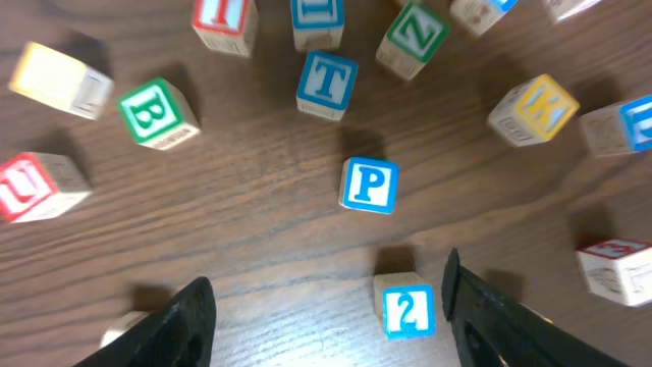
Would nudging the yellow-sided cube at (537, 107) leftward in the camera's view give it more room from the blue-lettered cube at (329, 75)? No.
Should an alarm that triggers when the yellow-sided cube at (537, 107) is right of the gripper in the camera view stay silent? No.
